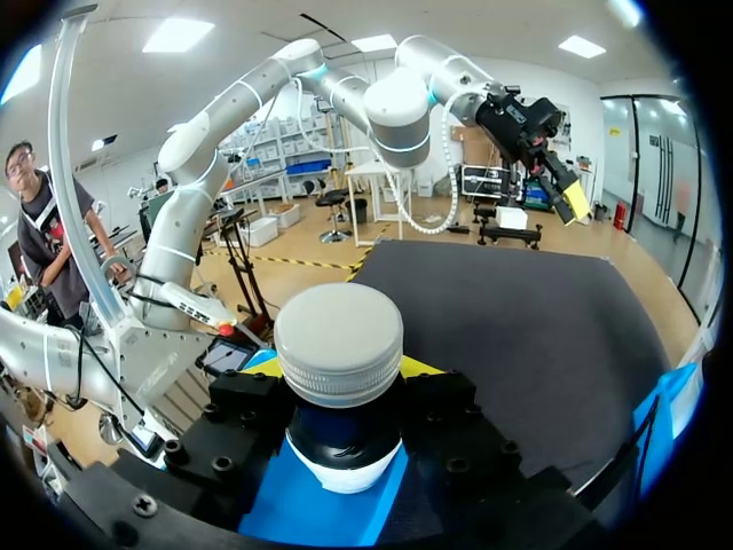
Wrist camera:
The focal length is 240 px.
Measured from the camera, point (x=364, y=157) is 3.92 m away.
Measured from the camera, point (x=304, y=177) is 4.26 m away.
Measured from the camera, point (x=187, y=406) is 0.37 m away.
